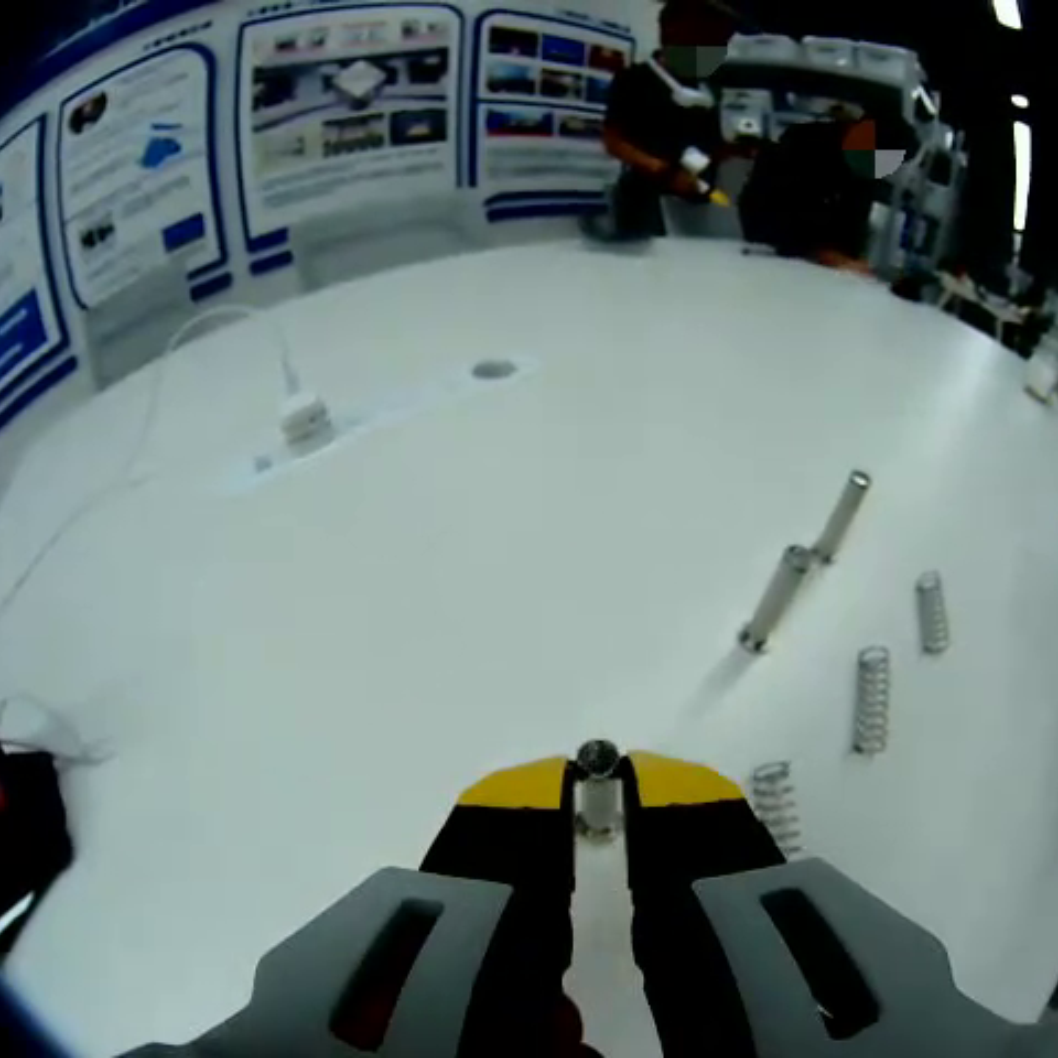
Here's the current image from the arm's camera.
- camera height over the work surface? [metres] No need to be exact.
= 0.17
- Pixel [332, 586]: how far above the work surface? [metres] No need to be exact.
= 0.00
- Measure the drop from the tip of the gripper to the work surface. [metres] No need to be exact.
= 0.05
